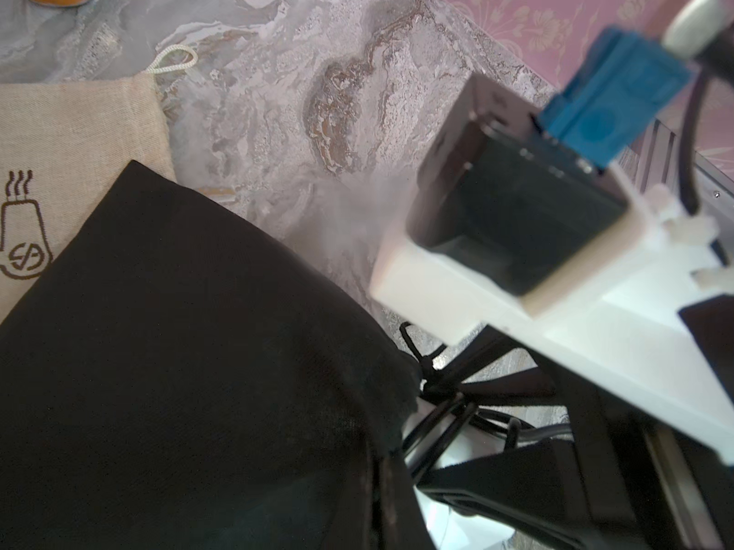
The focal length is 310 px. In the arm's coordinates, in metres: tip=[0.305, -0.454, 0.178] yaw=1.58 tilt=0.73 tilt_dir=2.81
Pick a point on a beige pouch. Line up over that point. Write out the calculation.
Beige pouch: pixel (39, 145)
Going straight down, the gripper lands at: (320, 381)
Gap right in the image ≈ -0.205 m
Gap up in the image ≈ 0.157 m
Image right, in the arm's axes = (cos(yaw), sin(yaw)) = (cos(1.58), sin(1.58)) = (-0.009, 1.000)
Image up, in the arm's axes = (-sin(yaw), cos(yaw)) = (-1.000, -0.009)
Move = gap right × image right + gap up × image up = -0.205 × (-0.009, 1.000) + 0.157 × (-1.000, -0.009) = (-0.155, -0.206) m
Target = tip + move = (0.305, -0.454) + (-0.155, -0.206) = (0.150, -0.660) m
Distance to move = √((-0.155)² + (-0.206)²) = 0.258 m
Lined up already (within 0.02 m)? 0.258 ≥ 0.02, so no
